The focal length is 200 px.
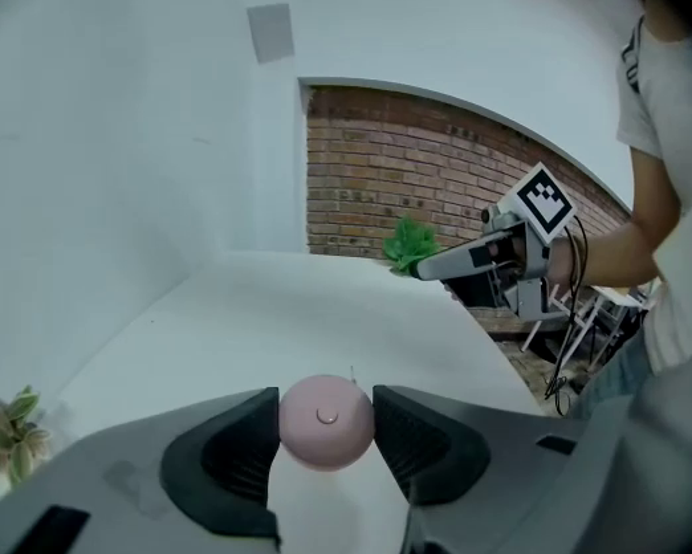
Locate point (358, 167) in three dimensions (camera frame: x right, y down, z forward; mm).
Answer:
(69, -534, 924)

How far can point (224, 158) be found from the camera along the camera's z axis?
475 millimetres

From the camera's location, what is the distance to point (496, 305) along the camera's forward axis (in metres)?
0.223

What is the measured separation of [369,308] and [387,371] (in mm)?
135

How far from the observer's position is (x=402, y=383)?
0.643ft

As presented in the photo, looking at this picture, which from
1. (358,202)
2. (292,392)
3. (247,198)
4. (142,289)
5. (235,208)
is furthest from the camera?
(358,202)

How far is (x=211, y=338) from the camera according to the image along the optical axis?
0.724 ft

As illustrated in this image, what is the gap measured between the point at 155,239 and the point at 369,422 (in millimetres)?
421

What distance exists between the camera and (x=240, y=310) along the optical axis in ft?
0.937

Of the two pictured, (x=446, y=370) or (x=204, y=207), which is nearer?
(x=446, y=370)

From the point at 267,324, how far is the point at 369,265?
1.076ft

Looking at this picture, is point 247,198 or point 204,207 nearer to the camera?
point 204,207

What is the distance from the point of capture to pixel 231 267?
0.437 meters

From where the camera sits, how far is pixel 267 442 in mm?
66

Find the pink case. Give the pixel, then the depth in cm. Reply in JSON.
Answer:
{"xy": [326, 420], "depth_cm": 7.7}

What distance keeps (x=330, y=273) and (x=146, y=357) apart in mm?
371

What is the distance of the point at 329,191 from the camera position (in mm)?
965

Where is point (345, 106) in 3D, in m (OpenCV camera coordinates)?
(0.016, -0.803, 0.798)
